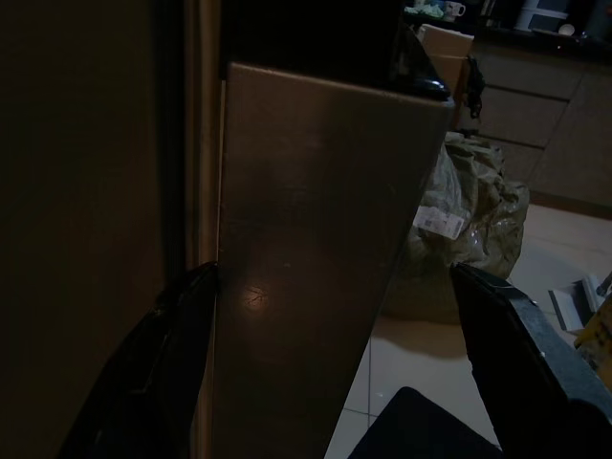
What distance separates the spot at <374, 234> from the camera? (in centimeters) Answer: 9.5 cm
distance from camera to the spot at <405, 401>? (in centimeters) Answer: 94.4 cm
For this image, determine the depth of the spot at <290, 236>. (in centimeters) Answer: 9.6 cm
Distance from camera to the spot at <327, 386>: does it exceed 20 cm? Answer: No
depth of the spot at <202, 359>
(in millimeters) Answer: 98 mm
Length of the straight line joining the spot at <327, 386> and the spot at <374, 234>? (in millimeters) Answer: 63 mm
